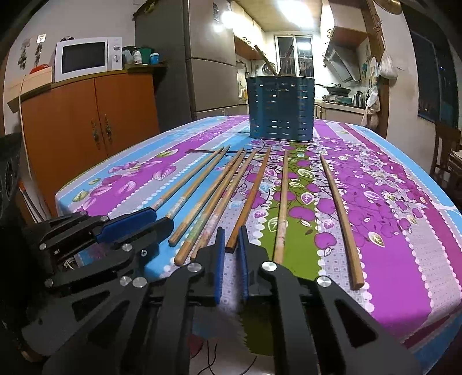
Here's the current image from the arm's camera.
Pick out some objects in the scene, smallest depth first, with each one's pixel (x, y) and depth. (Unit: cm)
1. wooden chopstick: [357, 280]; 7.8 cm
2. wooden chopstick: [278, 256]; 10.8 cm
3. wooden chopstick: [241, 220]; 14.5 cm
4. wooden chopstick: [213, 221]; 14.5 cm
5. wooden chopstick: [178, 205]; 17.0 cm
6. wooden chopstick: [160, 201]; 17.9 cm
7. dark blue plastic basket: [280, 107]; 32.7 cm
8. white bottle: [137, 57]; 68.3 cm
9. range hood: [344, 61]; 140.8 cm
10. black frying pan: [337, 90]; 168.3 cm

